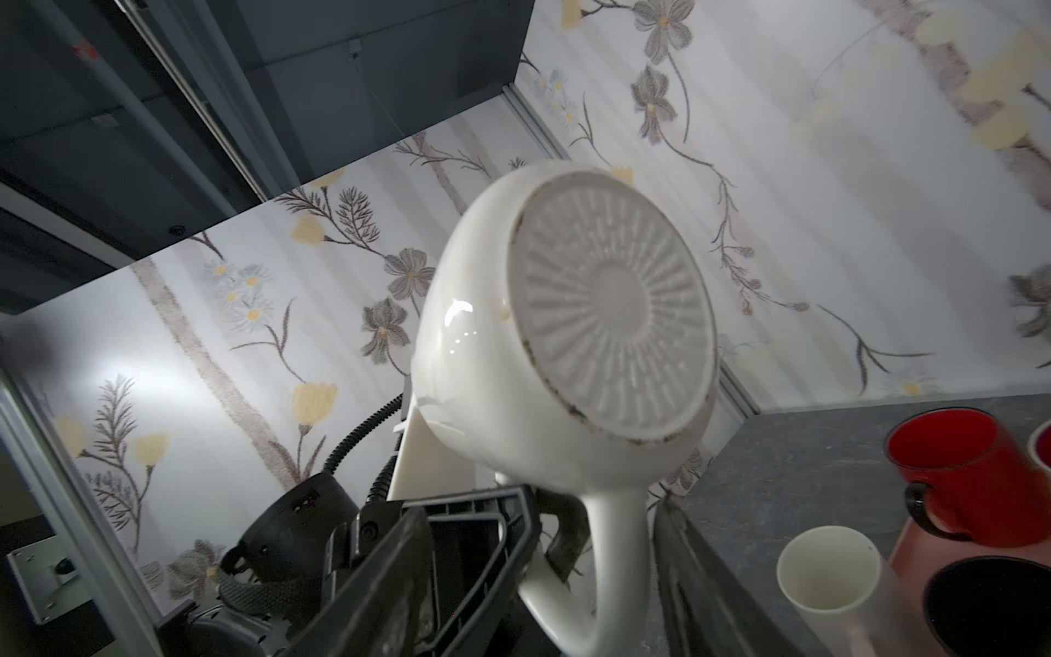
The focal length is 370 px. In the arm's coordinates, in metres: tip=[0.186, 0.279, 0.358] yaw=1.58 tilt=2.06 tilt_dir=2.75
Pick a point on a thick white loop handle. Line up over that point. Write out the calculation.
Thick white loop handle: pixel (604, 635)
Spot straight below the gripper: (535, 527)
Offset right in the picture: about -0.001 m
Offset up in the picture: about 0.002 m
Picture right, in the arm's axes = (cos(yaw), sin(yaw)) = (cos(1.58), sin(1.58)) = (-0.009, 1.000)
Picture up, in the arm's axes = (-sin(yaw), cos(yaw)) = (-1.000, -0.009)
Move = offset right * picture right + offset up * picture up = -0.001 * (-0.009, 1.000) + 0.002 * (-1.000, -0.009) = (-0.002, -0.001) m
New position = tip + move = (0.186, 0.279) + (-0.002, -0.001) = (0.184, 0.278) m
Length of the move = sqrt((-0.002)^2 + (-0.001)^2) = 0.002 m
Lined up to begin with (within 0.02 m)? 0.002 < 0.02, so yes
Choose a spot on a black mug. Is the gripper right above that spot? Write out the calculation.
Black mug: pixel (980, 612)
Spot straight below the gripper: (535, 527)
Offset right in the picture: about 0.178 m
Offset up in the picture: about 0.180 m (as if seen from straight overhead; perspective puts the point's pixel below the landing spot)
Picture right, in the arm's axes = (cos(yaw), sin(yaw)) = (cos(1.58), sin(1.58)) = (-0.009, 1.000)
Picture up, in the arm's axes = (-sin(yaw), cos(yaw)) = (-1.000, -0.009)
Move = offset right * picture right + offset up * picture up = 0.178 * (-0.009, 1.000) + 0.180 * (-1.000, -0.009) = (-0.182, 0.176) m
New position = tip + move = (0.186, 0.279) + (-0.182, 0.176) = (0.004, 0.455) m
Length of the move = sqrt((-0.182)^2 + 0.176^2) = 0.253 m
Lined up (within 0.02 m)? 0.253 >= 0.02, so no
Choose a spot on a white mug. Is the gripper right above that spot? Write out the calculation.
White mug: pixel (567, 361)
Spot straight below the gripper: (535, 527)
Offset right in the picture: about 0.029 m
Offset up in the picture: about -0.013 m (as if seen from straight overhead; perspective puts the point's pixel above the landing spot)
Picture right, in the arm's axes = (cos(yaw), sin(yaw)) = (cos(1.58), sin(1.58)) = (-0.009, 1.000)
Picture up, in the arm's axes = (-sin(yaw), cos(yaw)) = (-1.000, -0.009)
Move = offset right * picture right + offset up * picture up = 0.029 * (-0.009, 1.000) + (-0.013) * (-1.000, -0.009) = (0.013, 0.029) m
New position = tip + move = (0.186, 0.279) + (0.013, 0.029) = (0.199, 0.308) m
Length of the move = sqrt(0.013^2 + 0.029^2) = 0.032 m
Lined up (within 0.02 m)? 0.032 >= 0.02, so no
